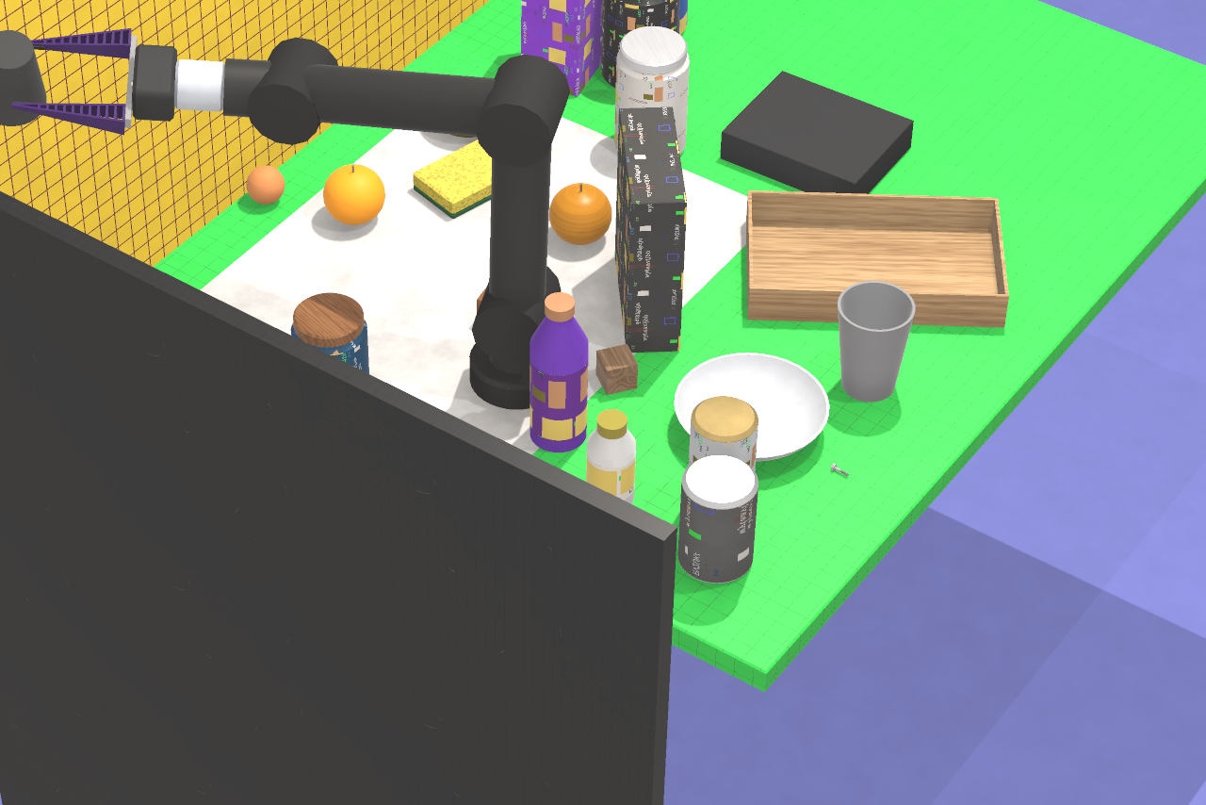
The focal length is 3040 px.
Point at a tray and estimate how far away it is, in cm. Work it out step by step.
Pixel: (875, 246)
Edges: (746, 255), (1004, 262)
Apparent span = sqrt((1004 - 746)^2 + (262 - 255)^2) = 258 px
Physical span: about 28.1 cm
Depth = focal length * physical span / apparent span = 3040 * 28.1 / 258 = 331.1 cm
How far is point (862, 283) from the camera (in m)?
3.140
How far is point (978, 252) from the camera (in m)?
3.345
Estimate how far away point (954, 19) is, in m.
3.675
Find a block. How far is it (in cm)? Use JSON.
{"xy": [616, 369], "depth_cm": 314.6}
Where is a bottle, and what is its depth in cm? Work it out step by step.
Pixel: (611, 455)
Edges: (587, 455), (635, 457)
Apparent span = sqrt((635 - 587)^2 + (457 - 455)^2) = 48 px
Physical span: about 4.7 cm
Depth = focal length * physical span / apparent span = 3040 * 4.7 / 48 = 297.7 cm
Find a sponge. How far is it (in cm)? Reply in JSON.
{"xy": [457, 180], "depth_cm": 338.6}
